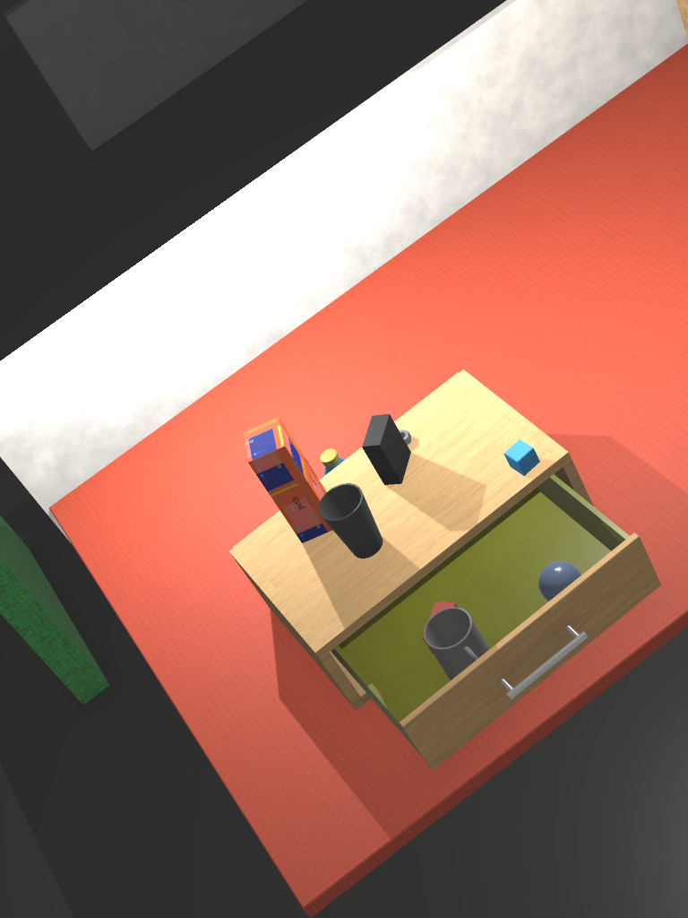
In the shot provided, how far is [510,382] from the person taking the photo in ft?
9.58

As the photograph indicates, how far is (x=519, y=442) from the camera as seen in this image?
2532mm

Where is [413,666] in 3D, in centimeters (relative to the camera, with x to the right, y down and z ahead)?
(10.7, 32.1, 254.8)

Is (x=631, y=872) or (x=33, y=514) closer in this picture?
(x=631, y=872)

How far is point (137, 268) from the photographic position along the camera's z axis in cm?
305.2

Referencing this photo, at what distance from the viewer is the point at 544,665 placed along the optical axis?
2.37 meters

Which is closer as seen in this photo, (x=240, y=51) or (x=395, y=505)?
(x=395, y=505)

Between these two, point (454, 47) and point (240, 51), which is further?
point (240, 51)

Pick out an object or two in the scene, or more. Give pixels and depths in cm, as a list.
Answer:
- ball [556, 578]: 246.5 cm
- cube [521, 457]: 250.8 cm

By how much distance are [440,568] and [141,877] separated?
108.4 centimetres

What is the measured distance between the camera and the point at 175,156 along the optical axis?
5141mm

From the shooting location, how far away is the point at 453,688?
2.34 meters

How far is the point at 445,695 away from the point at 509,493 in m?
0.35

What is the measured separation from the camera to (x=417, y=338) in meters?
3.10

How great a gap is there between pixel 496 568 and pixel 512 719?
0.28 m

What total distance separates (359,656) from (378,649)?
0.03 meters

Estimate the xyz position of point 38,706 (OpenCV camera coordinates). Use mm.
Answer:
(-696, 564, 3751)

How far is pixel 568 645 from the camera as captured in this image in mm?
2373
